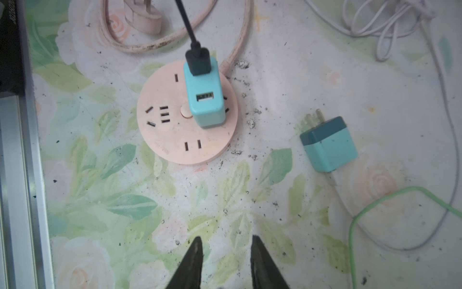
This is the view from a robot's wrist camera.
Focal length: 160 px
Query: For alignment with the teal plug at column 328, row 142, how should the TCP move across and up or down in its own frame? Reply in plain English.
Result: To center the teal plug at column 328, row 142 on the tool axis, the gripper moves 106 mm right and 21 mm up.
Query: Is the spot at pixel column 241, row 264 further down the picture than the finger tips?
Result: Yes.
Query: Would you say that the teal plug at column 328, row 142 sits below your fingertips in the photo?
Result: No.
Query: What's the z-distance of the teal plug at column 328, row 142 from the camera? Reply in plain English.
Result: The estimated depth of the teal plug at column 328, row 142 from the camera is 166 mm.
